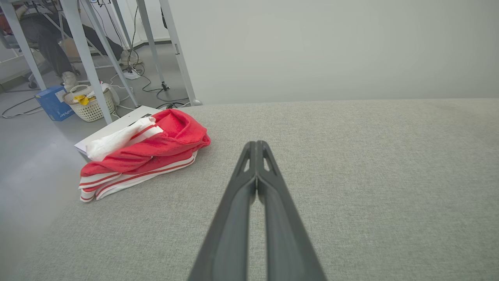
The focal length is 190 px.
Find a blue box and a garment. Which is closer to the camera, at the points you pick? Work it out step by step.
Blue box: at (57, 109), depth ≈ 110.3 cm
Garment: at (149, 149), depth ≈ 23.7 cm
Comparison: 23.7 < 110.3
Closer: garment
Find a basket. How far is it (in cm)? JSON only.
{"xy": [89, 111], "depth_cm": 104.5}
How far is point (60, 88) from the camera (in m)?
1.10
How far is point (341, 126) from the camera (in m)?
0.33
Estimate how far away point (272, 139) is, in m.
0.32
